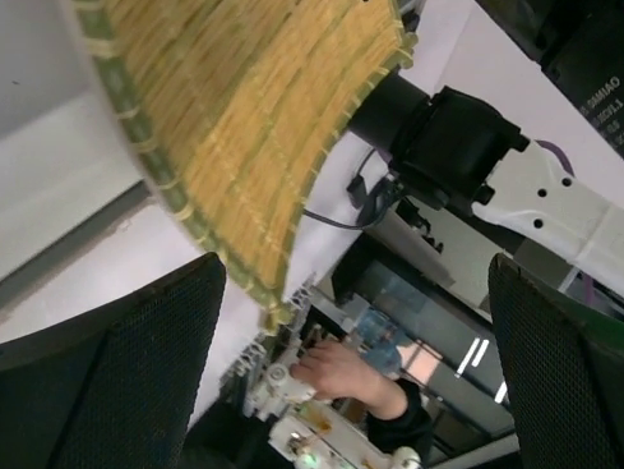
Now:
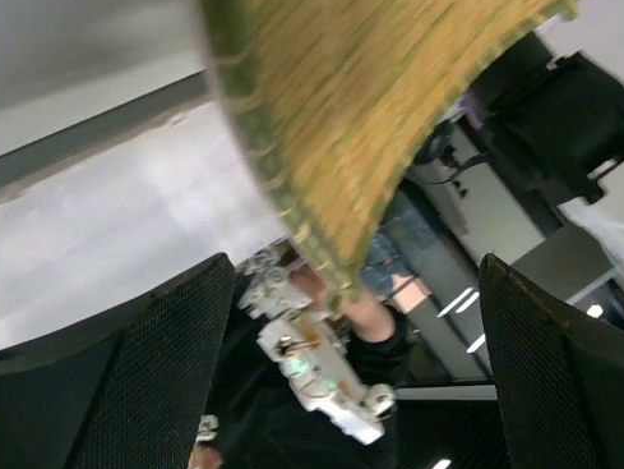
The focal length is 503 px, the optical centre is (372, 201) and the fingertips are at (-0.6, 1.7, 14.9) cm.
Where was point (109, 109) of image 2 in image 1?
[71, 229]
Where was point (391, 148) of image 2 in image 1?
[286, 189]
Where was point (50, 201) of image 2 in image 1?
[34, 319]
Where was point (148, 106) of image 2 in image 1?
[101, 221]
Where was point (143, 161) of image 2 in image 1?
[102, 271]
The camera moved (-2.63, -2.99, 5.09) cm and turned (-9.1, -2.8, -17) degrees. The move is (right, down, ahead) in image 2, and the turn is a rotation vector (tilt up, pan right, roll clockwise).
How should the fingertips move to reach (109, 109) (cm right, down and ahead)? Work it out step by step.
Same point in image 1: (71, 229)
Lens distortion: small
Without the rotation = (71, 229) rotated by (9.1, 2.8, 17) degrees = (115, 65)
Disparity in y = 65 - 109 = -44 px
Pixels from centre = 65 - 201 = -136 px
Depth = (focal length × move down - pixels from centre × move ahead) / disparity = (503 × (-2.99) - (-136) × 5.09) / (-44) = (-1503.97 - (-692.24)) / (-44) = -811.73 / (-44) = 18.4 cm
Right of the camera = (x - centre x) × depth / focal length = (109 - 372) × 18.4 / 503 = -9.6 cm
Down from the camera = (y - centre y) × depth / focal length = (109 - 201) × 18.4 / 503 = -3.4 cm
Offset = (right, down, depth) - fingertips = (-9.6, -3.4, 18.4) - (-0.6, 1.7, 14.9) = (-9.0, -5.1, 3.5) cm
Would the fingertips close on that exact spot? no
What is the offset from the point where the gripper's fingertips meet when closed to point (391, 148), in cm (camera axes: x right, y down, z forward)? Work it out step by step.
Same point in image 1: (286, 189)
Lens distortion: small
Without the rotation = (286, 189) rotated by (9.1, 2.8, 17) degrees = (329, 88)
Disparity in x = 329 - 391 = -62 px
Pixels from centre = 329 - 372 = -43 px
Depth = (focal length × move right - pixels from centre × move ahead) / disparity = (503 × (-2.63) - (-43) × 5.09) / (-62) = (-1322.89 - (-218.87)) / (-62) = -1104.02 / (-62) = 17.8 cm
Right of the camera = (x - centre x) × depth / focal length = (391 - 372) × 17.8 / 503 = 0.7 cm
Down from the camera = (y - centre y) × depth / focal length = (148 - 201) × 17.8 / 503 = -1.9 cm
Offset = (right, down, depth) - fingertips = (0.7, -1.9, 17.8) - (-0.6, 1.7, 14.9) = (1.3, -3.6, 2.9) cm
Would the fingertips close on that exact spot? no
